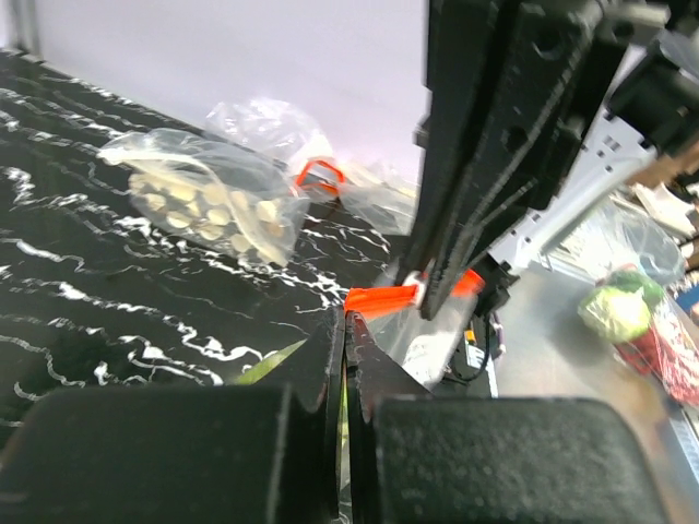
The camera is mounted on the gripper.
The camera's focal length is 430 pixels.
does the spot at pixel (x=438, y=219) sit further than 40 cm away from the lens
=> no
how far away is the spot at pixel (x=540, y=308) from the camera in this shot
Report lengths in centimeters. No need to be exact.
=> 75 cm
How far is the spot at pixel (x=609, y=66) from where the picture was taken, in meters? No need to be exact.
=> 0.16 m
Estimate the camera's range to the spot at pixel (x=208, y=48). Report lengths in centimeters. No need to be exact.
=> 70 cm
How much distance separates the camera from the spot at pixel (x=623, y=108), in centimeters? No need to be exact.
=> 42 cm
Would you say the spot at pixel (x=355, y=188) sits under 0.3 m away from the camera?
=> no
